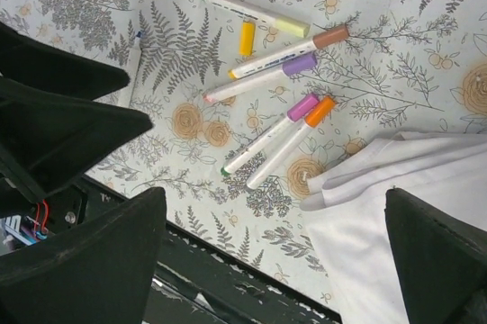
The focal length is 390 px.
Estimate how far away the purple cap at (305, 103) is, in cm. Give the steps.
Actual size ≈ 3.1 cm
Opposite edges: (290, 118), (315, 96)
Apparent size = √((315 - 290)² + (118 - 96)²) = 33 px
Distance from the camera = focal length · actual size / apparent size = 390 · 3.1 / 33 = 36.6 cm
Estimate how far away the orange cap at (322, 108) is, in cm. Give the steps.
Actual size ≈ 3.1 cm
Opposite edges: (308, 124), (332, 98)
Apparent size = √((332 - 308)² + (124 - 98)²) = 35 px
Distance from the camera = focal length · actual size / apparent size = 390 · 3.1 / 35 = 34.5 cm
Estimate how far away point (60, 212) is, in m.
0.499
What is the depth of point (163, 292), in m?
0.443
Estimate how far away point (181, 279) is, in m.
0.440
